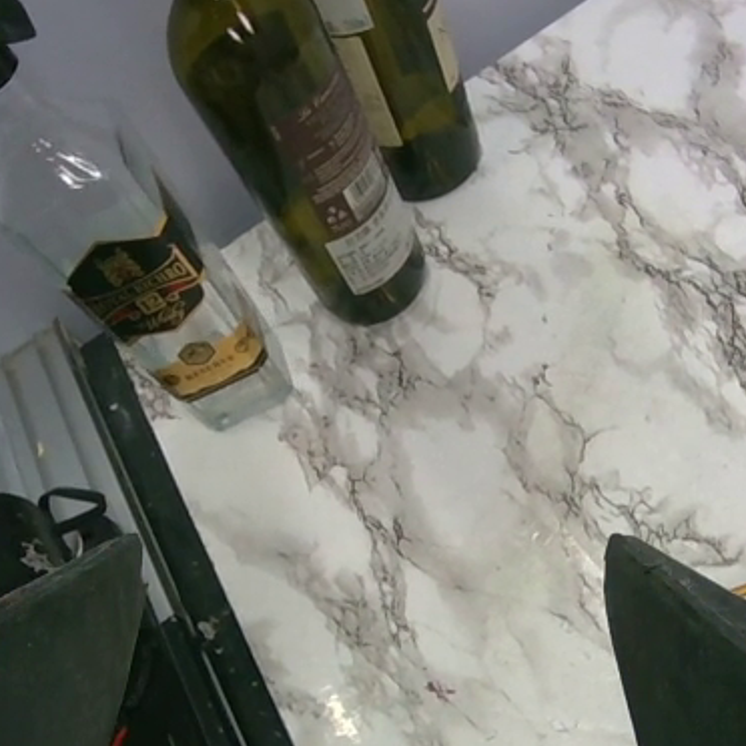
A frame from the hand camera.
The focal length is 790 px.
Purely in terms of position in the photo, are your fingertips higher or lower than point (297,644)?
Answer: higher
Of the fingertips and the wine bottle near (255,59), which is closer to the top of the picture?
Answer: the wine bottle near (255,59)
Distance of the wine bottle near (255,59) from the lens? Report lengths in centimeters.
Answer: 34.0 cm
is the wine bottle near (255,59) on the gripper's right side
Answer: no
